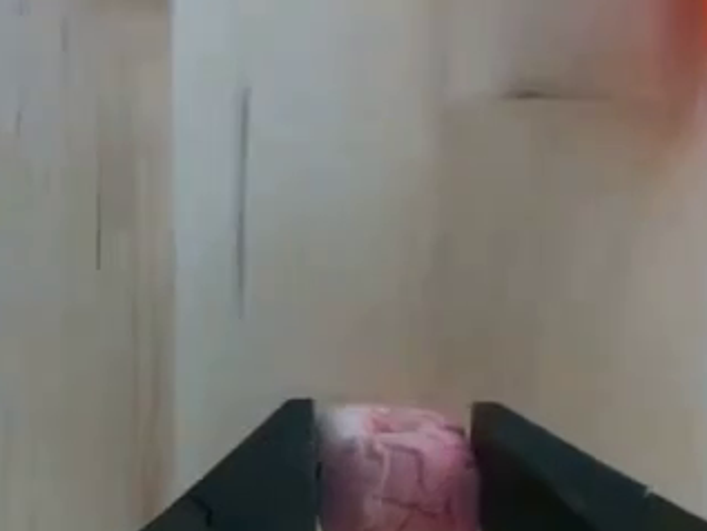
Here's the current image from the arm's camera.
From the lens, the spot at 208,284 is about 136mm away.
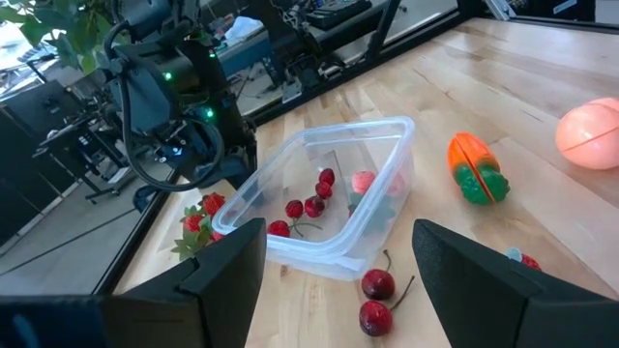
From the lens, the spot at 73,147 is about 3505mm away.
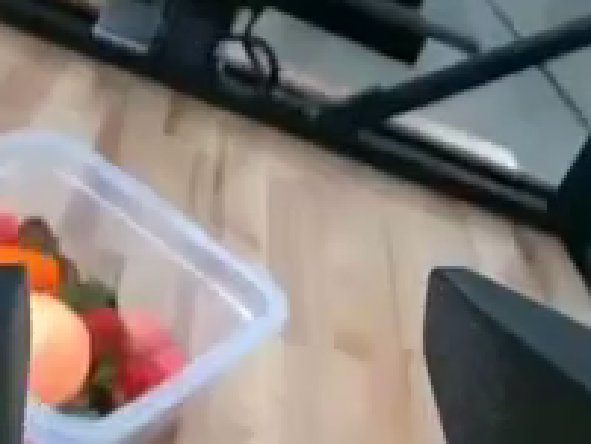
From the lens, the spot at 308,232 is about 675mm away.
